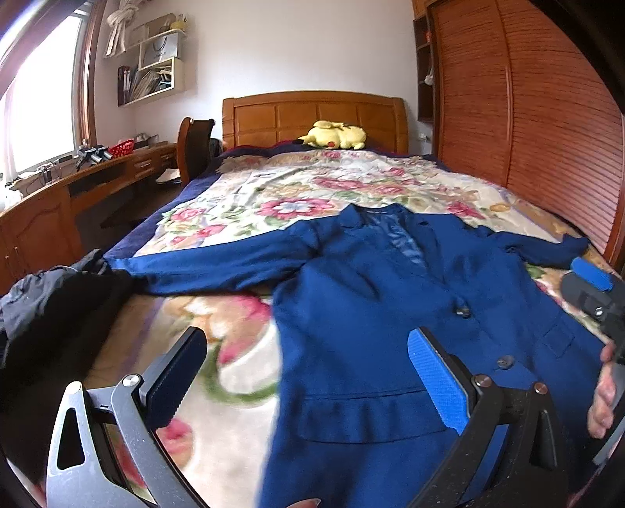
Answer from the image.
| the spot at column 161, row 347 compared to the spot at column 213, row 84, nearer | the spot at column 161, row 347 |
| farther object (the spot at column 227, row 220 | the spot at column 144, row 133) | the spot at column 144, row 133 |
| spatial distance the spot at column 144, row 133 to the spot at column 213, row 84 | 0.72 meters |
